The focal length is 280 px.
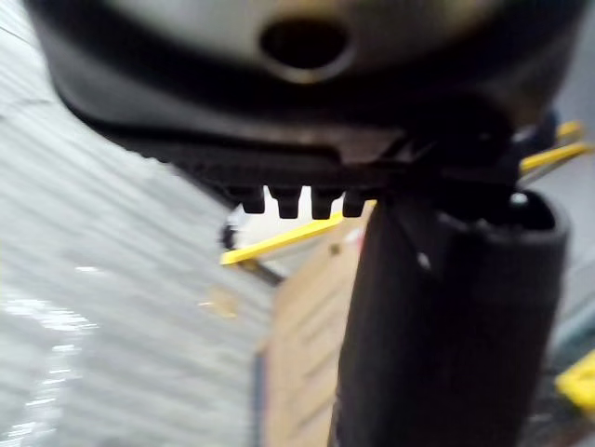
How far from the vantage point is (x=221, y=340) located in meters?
0.899

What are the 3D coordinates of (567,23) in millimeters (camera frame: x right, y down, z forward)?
(37, -31, 38)

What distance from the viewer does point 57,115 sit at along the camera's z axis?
3.639ft

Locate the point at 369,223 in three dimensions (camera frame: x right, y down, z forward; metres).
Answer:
(0.015, -0.004, 0.069)

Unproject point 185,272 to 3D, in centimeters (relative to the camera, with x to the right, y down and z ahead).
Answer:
(-44.8, 11.5, 100.8)

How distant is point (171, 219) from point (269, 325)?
60.6 centimetres

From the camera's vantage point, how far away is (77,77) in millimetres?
44

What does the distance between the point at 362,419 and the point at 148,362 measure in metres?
0.790

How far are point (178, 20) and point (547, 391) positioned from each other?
14.16 inches

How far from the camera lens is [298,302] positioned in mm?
1049

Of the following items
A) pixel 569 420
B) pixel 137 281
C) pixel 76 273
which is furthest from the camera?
pixel 137 281

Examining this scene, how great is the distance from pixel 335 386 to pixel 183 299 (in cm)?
56.2

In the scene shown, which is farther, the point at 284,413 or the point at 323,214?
the point at 284,413

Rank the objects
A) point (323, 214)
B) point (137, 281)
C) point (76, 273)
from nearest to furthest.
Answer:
point (323, 214) → point (76, 273) → point (137, 281)

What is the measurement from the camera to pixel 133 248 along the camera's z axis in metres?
0.917

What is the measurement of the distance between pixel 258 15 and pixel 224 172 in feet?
0.096

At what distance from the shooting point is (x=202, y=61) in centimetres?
4.3

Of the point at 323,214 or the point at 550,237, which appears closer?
the point at 550,237

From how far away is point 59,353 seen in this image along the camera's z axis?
57.1cm

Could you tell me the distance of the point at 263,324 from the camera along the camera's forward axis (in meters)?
1.110

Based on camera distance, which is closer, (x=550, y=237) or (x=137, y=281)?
(x=550, y=237)

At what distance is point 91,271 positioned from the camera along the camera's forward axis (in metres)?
0.757

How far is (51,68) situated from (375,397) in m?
0.082
